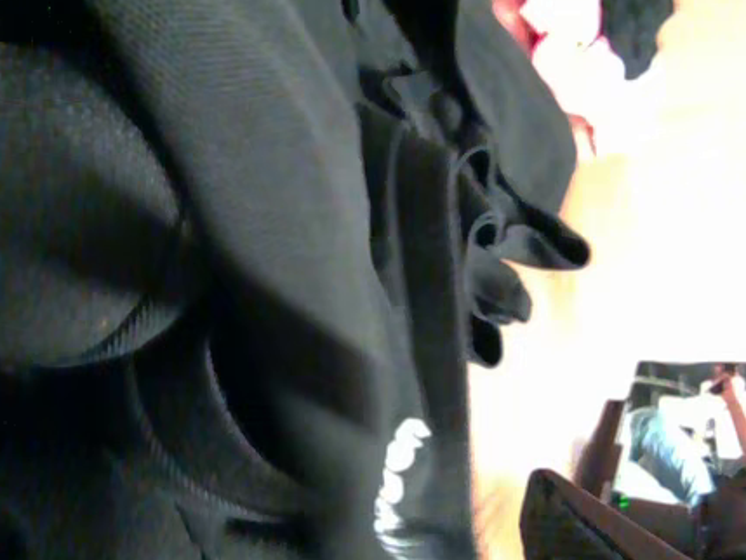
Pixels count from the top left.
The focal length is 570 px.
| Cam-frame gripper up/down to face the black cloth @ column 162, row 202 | Up |
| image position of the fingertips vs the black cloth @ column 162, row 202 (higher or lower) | Lower |
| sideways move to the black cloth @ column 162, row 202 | Left 2.1 cm |
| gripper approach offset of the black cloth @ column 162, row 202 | 1.1 cm |
